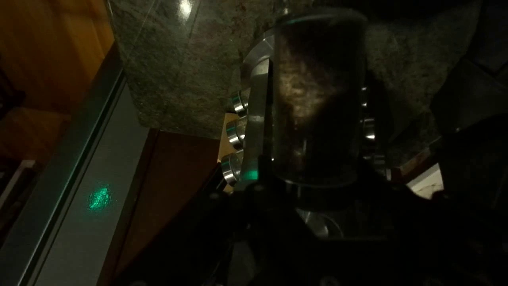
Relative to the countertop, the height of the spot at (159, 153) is 6 cm.
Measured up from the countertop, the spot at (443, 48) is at 0 cm.
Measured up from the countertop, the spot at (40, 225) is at 23 cm.
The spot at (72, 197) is 16 cm above the countertop.
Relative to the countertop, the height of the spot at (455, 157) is 11 cm.
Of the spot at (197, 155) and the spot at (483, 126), the spot at (197, 155) is lower.
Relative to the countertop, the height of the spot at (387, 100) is 0 cm.
